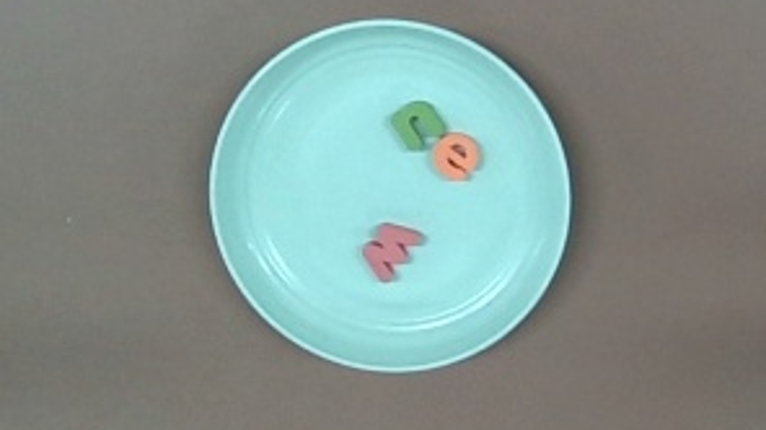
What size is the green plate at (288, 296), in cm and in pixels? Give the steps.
Real size ~ 19.9 cm
Opposite edges: (210, 195), (570, 195)
Apparent size = 570 - 210 = 360 px
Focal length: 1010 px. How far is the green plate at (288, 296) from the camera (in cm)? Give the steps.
Depth = focal length * real size / apparent size = 1010 * 19.9 / 360 = 55.8 cm
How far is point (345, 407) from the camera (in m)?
0.609
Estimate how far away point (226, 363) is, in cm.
60.3
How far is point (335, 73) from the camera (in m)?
0.551
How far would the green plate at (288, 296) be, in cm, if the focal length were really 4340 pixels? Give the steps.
Depth = focal length * real size / apparent size = 4340 * 19.9 / 360 = 239.9 cm
